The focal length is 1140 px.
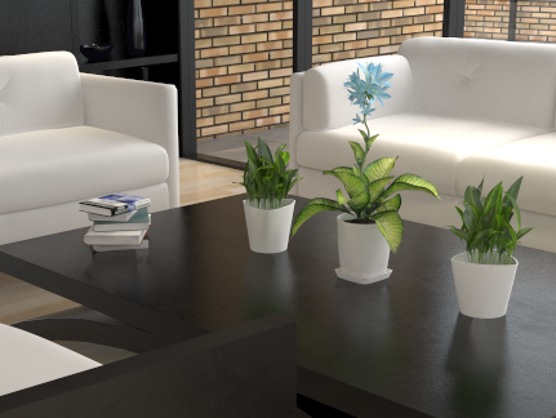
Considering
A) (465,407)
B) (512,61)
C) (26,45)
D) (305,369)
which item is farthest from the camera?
(26,45)

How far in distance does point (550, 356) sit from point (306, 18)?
3707 mm

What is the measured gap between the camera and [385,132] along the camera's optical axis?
481 cm

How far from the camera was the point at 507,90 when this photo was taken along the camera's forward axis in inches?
193

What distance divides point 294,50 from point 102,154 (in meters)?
2.00

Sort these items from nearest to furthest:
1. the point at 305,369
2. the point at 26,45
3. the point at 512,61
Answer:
the point at 305,369 < the point at 512,61 < the point at 26,45

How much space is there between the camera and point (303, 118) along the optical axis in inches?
197

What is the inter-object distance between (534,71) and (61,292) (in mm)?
2311

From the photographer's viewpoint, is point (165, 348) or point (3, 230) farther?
point (3, 230)

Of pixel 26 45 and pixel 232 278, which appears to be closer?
pixel 232 278

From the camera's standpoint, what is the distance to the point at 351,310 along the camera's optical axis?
3125 mm

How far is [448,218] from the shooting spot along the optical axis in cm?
450

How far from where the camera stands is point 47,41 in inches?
247

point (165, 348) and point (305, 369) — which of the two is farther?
point (305, 369)

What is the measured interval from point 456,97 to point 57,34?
2.37 m

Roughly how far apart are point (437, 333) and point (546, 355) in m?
0.28

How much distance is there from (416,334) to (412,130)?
1.98 metres

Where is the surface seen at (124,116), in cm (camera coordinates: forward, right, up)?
(490, -66, 40)

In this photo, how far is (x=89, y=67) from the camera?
650 centimetres

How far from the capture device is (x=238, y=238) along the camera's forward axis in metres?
3.86

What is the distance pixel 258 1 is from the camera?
6450 mm

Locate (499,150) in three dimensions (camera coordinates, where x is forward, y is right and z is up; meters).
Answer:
(4.43, 0.82, 0.21)

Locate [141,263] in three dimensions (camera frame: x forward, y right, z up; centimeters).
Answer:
(356, -43, -17)
